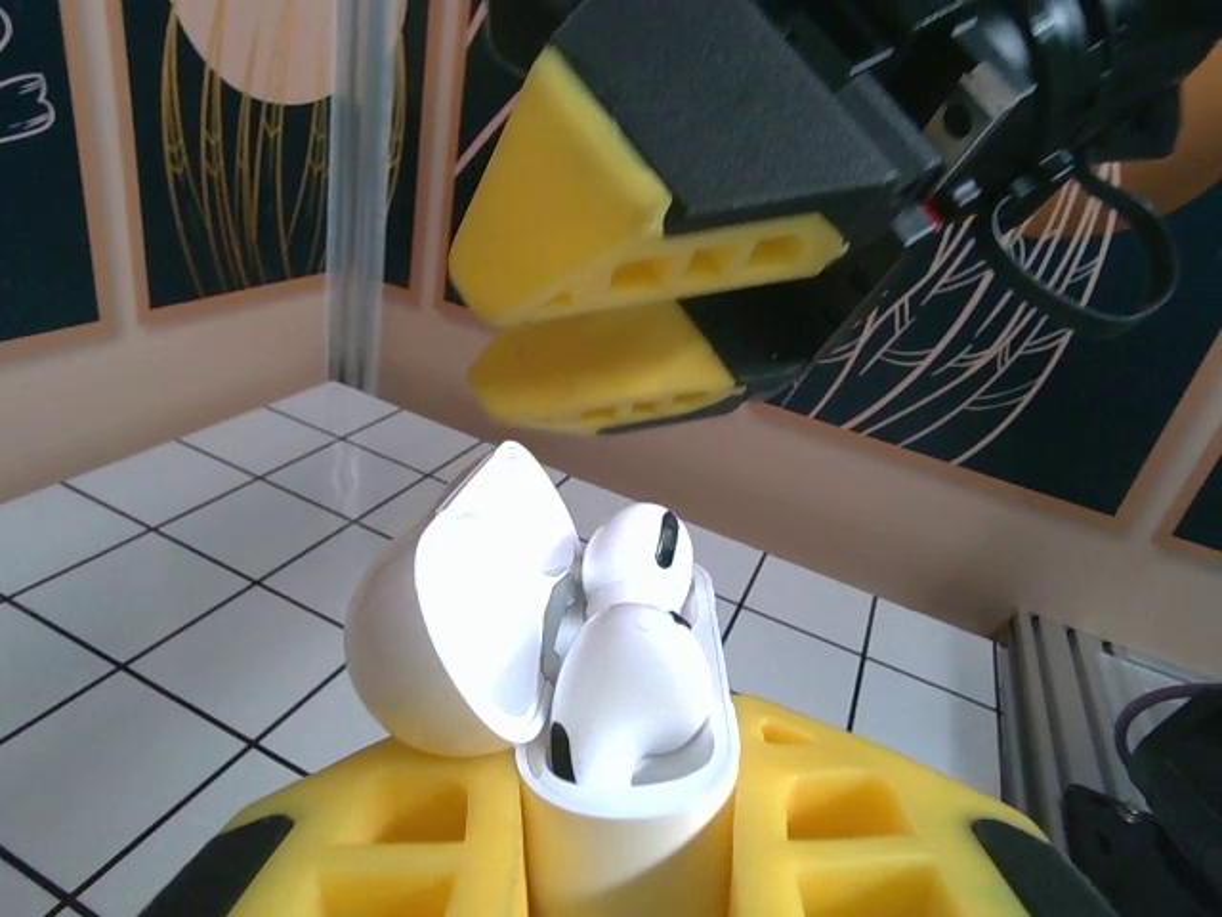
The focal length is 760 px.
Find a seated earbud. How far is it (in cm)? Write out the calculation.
Pixel: (634, 686)
Edge pixels: (557, 689), (711, 705)
Size in pixels = √((711 − 557)² + (705 − 689)²) = 155 px
Real size ≈ 1.4 cm
Distance from the camera = focal length × real size ÷ size in pixels = 760 × 1.4 ÷ 155 = 6.9 cm
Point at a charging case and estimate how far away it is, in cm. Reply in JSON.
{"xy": [468, 612], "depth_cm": 6.8}
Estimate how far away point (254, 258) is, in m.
0.699
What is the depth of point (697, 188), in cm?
10.8
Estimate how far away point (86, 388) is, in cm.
58.6
